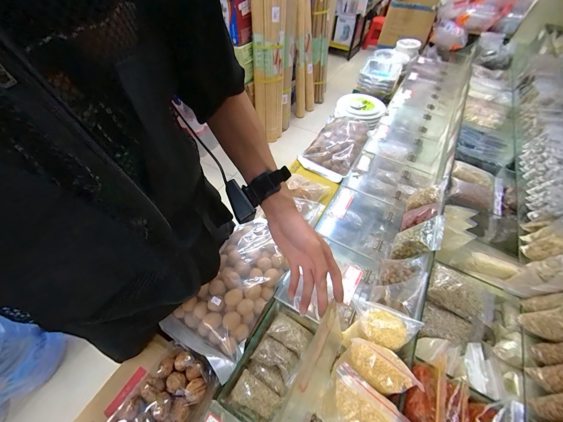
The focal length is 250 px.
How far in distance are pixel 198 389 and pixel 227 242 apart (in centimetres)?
30.2

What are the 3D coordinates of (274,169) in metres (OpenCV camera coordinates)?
(-0.011, -0.066, 0.402)

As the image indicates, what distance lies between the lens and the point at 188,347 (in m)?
0.483

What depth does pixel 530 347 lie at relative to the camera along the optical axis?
1.312ft

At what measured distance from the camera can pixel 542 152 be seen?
0.620 m

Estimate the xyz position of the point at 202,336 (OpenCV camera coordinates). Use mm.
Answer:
(-161, 255, 512)

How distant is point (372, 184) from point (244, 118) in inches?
21.87

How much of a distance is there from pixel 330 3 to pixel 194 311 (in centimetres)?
213.3

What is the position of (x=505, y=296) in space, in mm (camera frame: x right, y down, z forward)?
(423, 162, 477)

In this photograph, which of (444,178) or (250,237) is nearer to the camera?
(250,237)

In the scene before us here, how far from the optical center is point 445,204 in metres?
0.606

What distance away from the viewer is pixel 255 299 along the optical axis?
1.801ft

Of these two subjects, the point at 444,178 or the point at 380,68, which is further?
the point at 380,68

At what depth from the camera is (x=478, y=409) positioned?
0.357 m

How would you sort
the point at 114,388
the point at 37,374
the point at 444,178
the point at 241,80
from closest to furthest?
the point at 241,80
the point at 114,388
the point at 444,178
the point at 37,374

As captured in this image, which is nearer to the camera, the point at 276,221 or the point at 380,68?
the point at 276,221

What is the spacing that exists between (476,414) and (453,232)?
344 millimetres

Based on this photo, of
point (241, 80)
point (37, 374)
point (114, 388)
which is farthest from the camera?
point (37, 374)

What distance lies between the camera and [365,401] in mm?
350

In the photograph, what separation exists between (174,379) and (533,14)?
6.597 ft

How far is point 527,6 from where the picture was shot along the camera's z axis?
1.131 m

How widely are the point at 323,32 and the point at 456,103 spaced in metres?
1.244

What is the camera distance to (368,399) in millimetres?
341
